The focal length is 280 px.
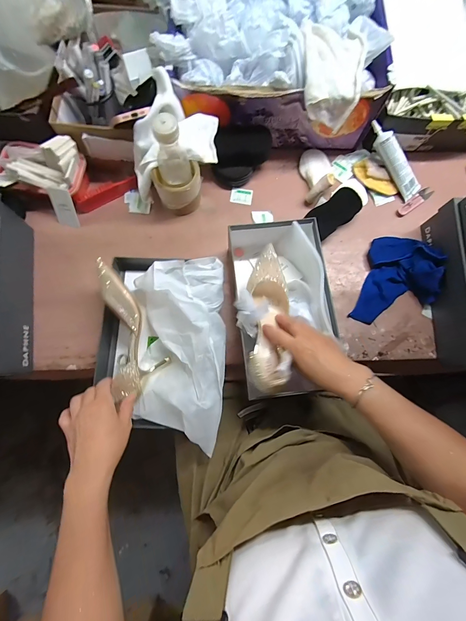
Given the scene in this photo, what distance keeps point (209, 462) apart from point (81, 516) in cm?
20.2

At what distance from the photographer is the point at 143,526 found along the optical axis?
994 mm

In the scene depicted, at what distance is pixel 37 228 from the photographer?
57.5cm

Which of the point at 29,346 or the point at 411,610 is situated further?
the point at 29,346

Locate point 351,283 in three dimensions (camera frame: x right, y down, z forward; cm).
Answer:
(23.6, -5.4, 56.1)

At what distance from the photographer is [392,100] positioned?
578 mm

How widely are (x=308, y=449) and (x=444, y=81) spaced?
0.79m

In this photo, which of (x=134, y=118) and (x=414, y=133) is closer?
(x=134, y=118)

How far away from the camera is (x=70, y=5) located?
1.662 feet

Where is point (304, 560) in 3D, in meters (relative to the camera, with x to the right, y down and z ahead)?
(0.057, 0.202, 0.227)

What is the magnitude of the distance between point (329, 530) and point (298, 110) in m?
0.63

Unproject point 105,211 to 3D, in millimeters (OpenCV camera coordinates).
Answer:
(-266, -206, 585)

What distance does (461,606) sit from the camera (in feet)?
0.58

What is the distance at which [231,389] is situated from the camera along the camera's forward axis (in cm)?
53.7

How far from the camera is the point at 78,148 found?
21.24 inches

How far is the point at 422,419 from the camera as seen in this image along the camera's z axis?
35.1cm

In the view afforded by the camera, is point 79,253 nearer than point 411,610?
No

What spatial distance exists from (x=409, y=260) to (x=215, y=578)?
56.0 cm

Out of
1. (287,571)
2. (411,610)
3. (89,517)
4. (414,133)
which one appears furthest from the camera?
(414,133)

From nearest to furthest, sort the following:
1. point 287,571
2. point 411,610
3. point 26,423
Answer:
point 411,610, point 287,571, point 26,423

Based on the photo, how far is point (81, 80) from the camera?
1.673ft

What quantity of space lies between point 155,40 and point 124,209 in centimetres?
28.2

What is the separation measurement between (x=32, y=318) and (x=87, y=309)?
9.8cm
